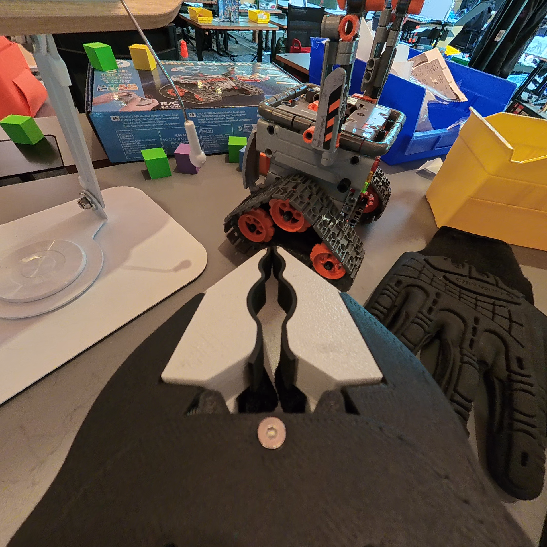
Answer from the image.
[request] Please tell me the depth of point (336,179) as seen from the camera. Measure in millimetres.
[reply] 166 millimetres
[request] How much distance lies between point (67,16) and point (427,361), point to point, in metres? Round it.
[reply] 0.28 metres
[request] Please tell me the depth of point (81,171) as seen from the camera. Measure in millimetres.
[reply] 197 millimetres
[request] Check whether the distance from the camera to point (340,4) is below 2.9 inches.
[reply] no
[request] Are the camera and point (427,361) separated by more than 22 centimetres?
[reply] no
